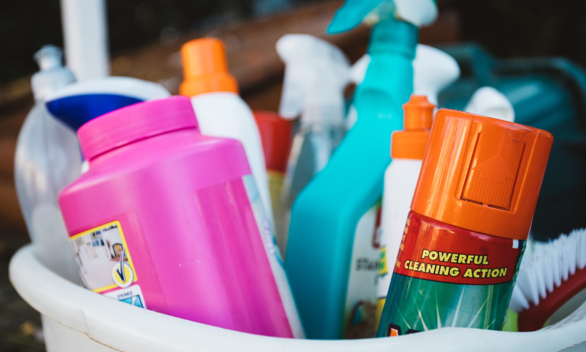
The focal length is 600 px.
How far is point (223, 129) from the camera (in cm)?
43.6
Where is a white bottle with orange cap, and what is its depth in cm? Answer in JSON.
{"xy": [401, 184], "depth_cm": 35.8}
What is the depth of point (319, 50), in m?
0.503
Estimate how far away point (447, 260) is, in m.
0.306
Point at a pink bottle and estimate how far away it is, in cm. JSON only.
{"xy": [176, 223], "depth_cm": 32.5}
